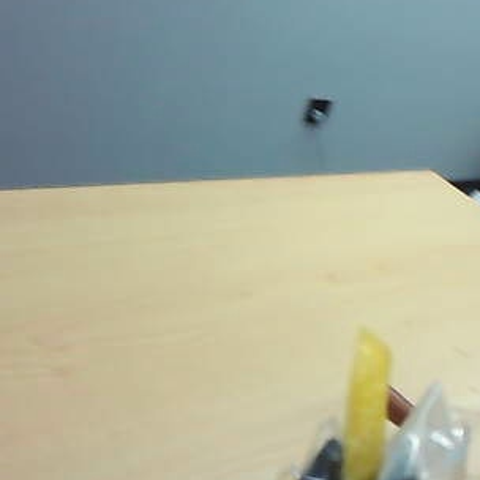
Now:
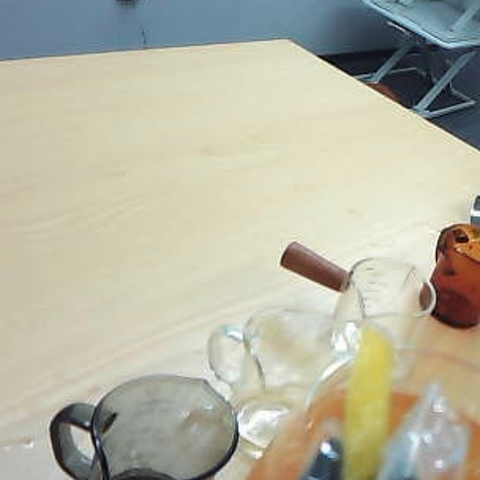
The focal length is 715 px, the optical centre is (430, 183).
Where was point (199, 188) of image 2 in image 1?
[314, 314]
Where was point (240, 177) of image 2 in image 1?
[356, 306]
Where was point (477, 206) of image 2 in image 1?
out of view
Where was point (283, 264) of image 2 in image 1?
hidden
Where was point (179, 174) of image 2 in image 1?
[299, 299]
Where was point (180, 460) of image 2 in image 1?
out of view
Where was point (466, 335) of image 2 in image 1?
out of view
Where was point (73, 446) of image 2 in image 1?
out of view
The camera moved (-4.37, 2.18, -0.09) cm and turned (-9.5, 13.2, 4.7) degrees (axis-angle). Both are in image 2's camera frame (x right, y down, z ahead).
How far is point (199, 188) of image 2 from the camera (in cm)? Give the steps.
In image 1: (314, 314)
Lens distortion: small
Corrected for the turn = (314, 314) rotated by (9.5, -13.2, -4.7) degrees = (146, 215)
Shift in x = 146 − 199 = -53 px
Pixels from centre = 146 − 430 = -284 px
Depth = (focal length × move right − pixels from centre × move ahead) ÷ shift = (715 × (-4.37) − (-284) × (-0.09)) ÷ (-53) = (-3124.55 − 25.56) ÷ (-53) = -3150.11 ÷ (-53) = 59.4 cm
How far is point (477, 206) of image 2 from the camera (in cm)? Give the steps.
In image 1: out of view, so can't triangulate
Estimated depth ≈ 70.4 cm
